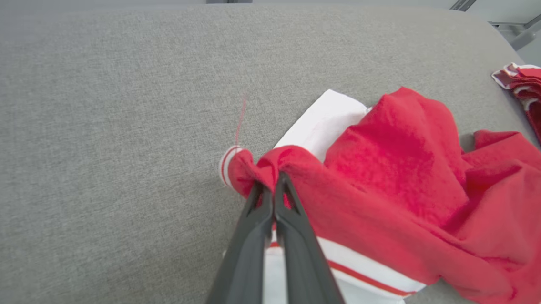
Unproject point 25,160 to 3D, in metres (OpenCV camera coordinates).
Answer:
(-0.150, 0.005, 0.140)

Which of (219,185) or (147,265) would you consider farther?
(219,185)

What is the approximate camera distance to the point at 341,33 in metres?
0.281

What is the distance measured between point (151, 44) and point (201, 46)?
0.135ft

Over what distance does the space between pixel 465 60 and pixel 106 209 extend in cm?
48.7

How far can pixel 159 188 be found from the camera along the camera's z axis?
0.152m

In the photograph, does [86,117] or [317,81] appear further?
[317,81]

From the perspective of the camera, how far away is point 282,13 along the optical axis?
0.898ft

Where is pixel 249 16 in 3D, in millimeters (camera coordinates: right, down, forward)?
(-23, -146, 256)

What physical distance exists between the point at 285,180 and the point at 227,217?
7.6 centimetres

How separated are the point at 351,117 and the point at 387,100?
0.049 meters

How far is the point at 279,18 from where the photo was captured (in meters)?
0.267

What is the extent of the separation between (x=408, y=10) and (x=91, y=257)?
0.502 m

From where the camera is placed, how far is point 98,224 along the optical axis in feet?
0.446

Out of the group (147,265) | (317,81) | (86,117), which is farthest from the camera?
(317,81)

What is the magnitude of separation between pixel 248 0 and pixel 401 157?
57.2 cm

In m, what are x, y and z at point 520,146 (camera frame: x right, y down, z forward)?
(0.232, -0.005, 0.200)

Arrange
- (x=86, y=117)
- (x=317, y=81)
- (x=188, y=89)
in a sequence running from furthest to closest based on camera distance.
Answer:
1. (x=317, y=81)
2. (x=188, y=89)
3. (x=86, y=117)

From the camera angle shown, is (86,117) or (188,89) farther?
(188,89)

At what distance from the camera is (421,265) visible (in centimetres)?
13.4

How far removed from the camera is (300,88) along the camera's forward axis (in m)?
0.219

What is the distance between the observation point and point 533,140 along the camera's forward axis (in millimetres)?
304

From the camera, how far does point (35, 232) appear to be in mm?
127
